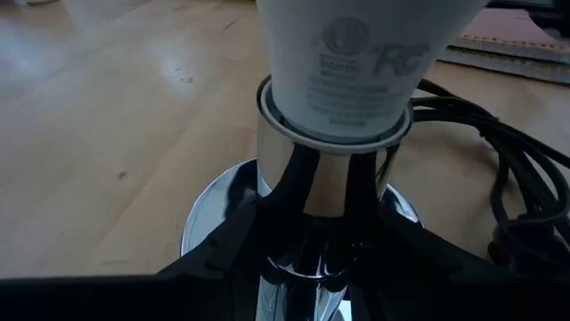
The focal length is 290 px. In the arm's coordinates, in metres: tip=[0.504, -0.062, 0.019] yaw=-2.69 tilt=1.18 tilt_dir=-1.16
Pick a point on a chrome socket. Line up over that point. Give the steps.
Chrome socket: pixel (329, 205)
Spot straight below the gripper: (306, 244)
Error right in the picture ≈ 0.000 m
Error up in the picture ≈ -0.018 m (measured parallel to the ground, though from here the point appears above the landing spot)
Picture right, in the arm's axes = (cos(yaw), sin(yaw)) = (cos(-2.69), sin(-2.69)) = (-0.900, -0.436)
Picture up, in the arm's axes = (-sin(yaw), cos(yaw)) = (0.436, -0.900)
Move = error right × picture right + error up × picture up = 0.000 × (-0.900, -0.436) + (-0.018) × (0.436, -0.900) = (-0.008, 0.016) m
Target = tip + move = (0.504, -0.062) + (-0.008, 0.016) = (0.496, -0.046) m
Length of the move = √((-0.008)² + 0.016²) = 0.018 m
Lined up before moving (within 0.02 m)? 0.018 < 0.02, so yes
